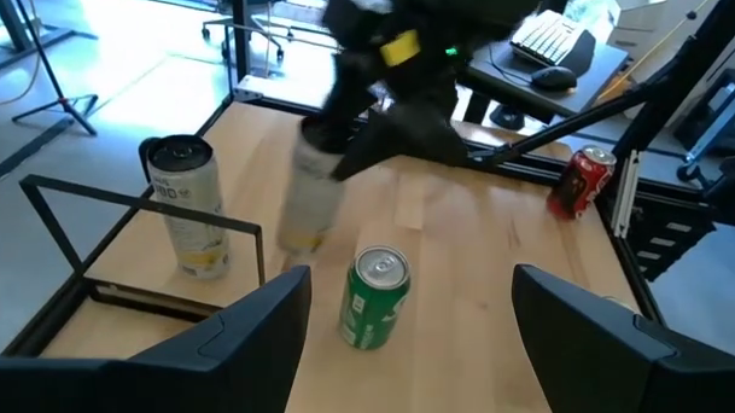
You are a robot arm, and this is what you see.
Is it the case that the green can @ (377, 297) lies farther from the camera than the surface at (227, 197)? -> No.
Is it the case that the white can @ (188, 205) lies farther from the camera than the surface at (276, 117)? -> No.
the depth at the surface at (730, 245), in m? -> Approximately 2.082 meters.
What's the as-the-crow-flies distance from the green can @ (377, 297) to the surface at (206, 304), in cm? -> Approximately 18.6 centimeters.
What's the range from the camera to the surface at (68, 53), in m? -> Approximately 2.562 meters.
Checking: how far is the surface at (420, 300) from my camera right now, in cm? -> Approximately 51.3 centimeters.
